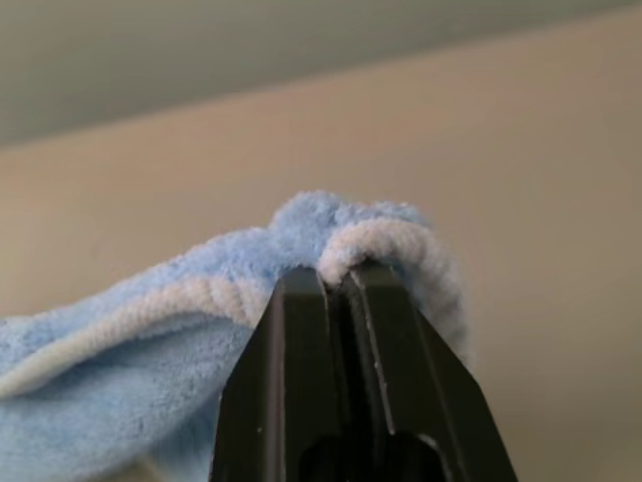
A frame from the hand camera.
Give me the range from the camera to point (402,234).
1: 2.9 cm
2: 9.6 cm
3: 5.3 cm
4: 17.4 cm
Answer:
2
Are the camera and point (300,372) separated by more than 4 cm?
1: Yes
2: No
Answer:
1
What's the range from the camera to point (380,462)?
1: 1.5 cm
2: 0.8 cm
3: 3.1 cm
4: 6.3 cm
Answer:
4
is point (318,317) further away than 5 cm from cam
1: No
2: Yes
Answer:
2
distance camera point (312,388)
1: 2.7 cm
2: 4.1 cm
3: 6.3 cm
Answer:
3
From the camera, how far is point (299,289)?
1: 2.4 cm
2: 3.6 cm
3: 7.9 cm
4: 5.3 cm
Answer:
3
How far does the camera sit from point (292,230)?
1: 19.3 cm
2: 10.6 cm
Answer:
2
